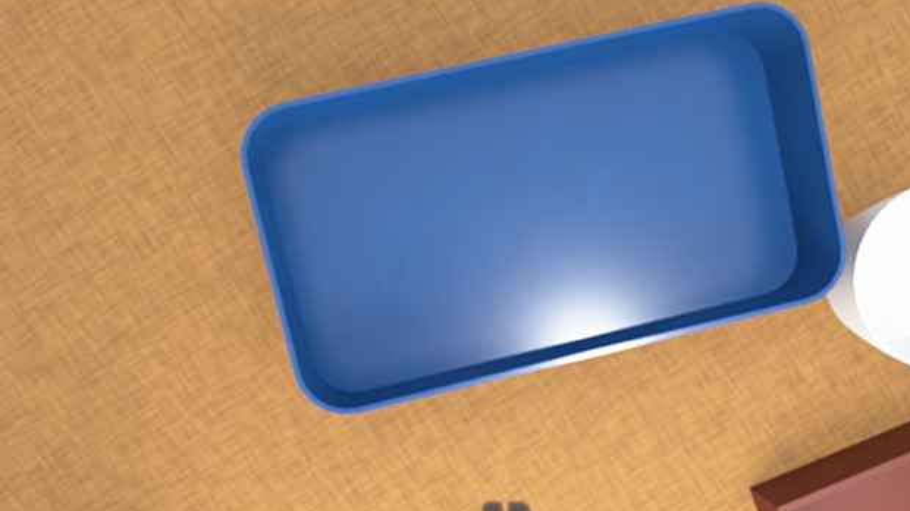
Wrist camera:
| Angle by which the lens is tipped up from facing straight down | 3 deg |
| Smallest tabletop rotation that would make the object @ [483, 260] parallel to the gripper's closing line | 14 deg |
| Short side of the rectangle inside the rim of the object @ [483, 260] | 0.20 m |
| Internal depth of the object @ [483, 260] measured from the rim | 0.05 m |
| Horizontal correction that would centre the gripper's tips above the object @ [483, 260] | 0.11 m |
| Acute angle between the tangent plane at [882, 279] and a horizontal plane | 0 deg |
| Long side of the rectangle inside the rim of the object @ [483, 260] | 0.37 m |
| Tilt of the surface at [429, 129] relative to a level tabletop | 0 deg |
